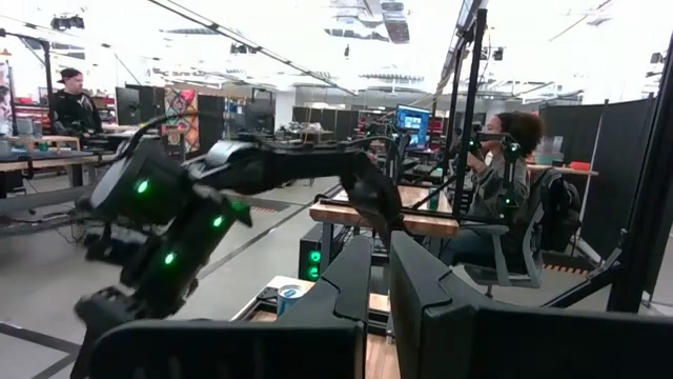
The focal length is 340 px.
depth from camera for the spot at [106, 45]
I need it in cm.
506
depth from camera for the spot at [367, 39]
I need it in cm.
543
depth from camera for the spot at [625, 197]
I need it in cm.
321
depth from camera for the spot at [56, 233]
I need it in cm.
365
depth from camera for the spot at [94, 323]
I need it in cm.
29
